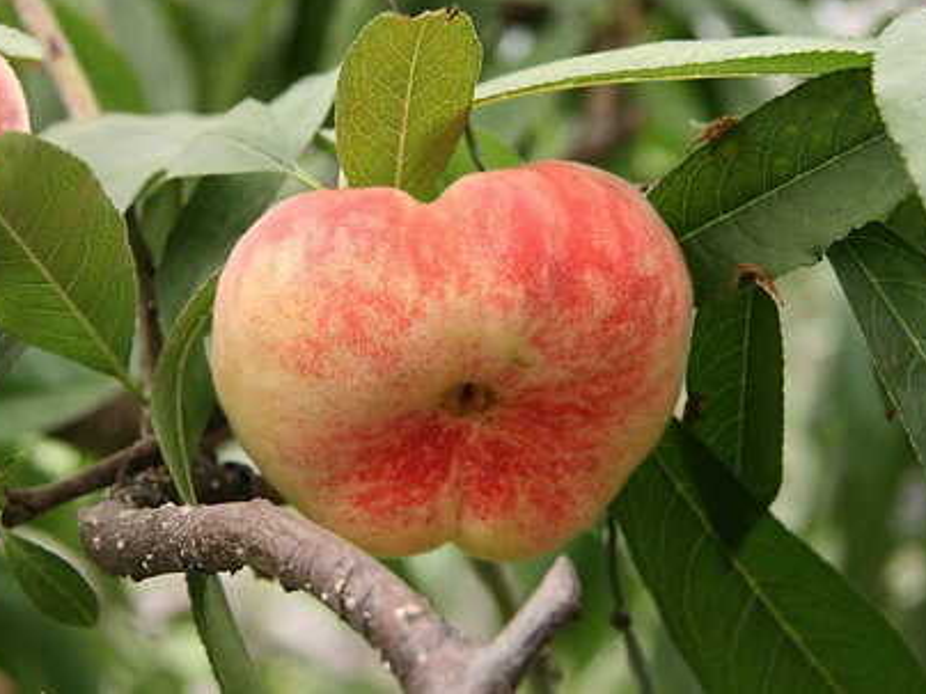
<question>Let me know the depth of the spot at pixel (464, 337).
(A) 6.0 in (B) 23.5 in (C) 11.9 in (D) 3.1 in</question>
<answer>(C) 11.9 in</answer>
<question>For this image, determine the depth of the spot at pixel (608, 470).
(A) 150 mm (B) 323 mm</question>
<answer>(B) 323 mm</answer>
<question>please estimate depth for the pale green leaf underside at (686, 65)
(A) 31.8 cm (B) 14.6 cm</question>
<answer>(A) 31.8 cm</answer>
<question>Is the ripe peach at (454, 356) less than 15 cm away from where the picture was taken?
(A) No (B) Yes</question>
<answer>(A) No</answer>
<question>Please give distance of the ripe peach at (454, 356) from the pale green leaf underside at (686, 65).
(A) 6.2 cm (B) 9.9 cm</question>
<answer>(A) 6.2 cm</answer>
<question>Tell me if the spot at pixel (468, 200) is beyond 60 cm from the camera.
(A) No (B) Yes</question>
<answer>(A) No</answer>
